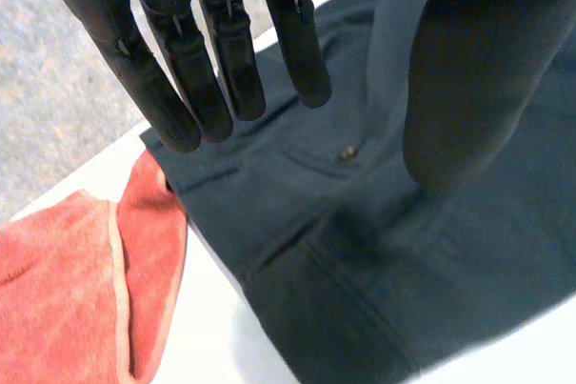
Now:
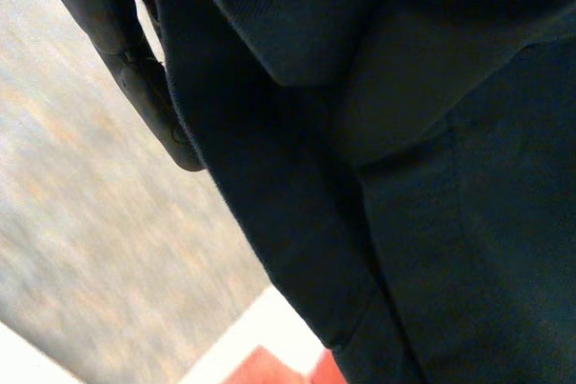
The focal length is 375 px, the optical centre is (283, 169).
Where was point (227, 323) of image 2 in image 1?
[51, 179]
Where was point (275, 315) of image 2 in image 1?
[108, 171]
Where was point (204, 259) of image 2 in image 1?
[23, 97]
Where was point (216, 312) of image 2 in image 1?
[38, 164]
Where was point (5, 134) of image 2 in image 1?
out of view
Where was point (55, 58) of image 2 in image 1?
out of view
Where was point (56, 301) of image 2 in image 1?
out of view
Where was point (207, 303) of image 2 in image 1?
[25, 152]
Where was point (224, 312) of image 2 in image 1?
[48, 165]
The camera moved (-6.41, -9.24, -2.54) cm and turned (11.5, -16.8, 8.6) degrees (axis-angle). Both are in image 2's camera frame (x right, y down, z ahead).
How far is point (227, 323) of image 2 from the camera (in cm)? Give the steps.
Same point in image 1: (51, 179)
Lens distortion: small
Without the rotation = (51, 179) rotated by (-11.5, 16.8, -8.6) degrees = (187, 274)
Shift in y = 274 − 323 = -49 px
Pixels from centre = 274 − 169 = 105 px
Depth = (focal length × move down − pixels from centre × move ahead) / shift = (375 × (-9.24) − 105 × (-2.54)) / (-49) = (-3465 − (-266.7)) / (-49) = -3198.3 / (-49) = 65.3 cm
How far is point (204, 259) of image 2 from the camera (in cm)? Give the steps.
Same point in image 1: (23, 97)
Lens distortion: small
Without the rotation = (23, 97) rotated by (-11.5, 16.8, -8.6) degrees = (162, 204)
Shift in y = 204 − 259 = -55 px
Pixels from centre = 204 − 169 = 35 px
Depth = (focal length × move down − pixels from centre × move ahead) / shift = (375 × (-9.24) − 35 × (-2.54)) / (-55) = (-3465 − (-88.9)) / (-55) = -3376.1 / (-55) = 61.4 cm
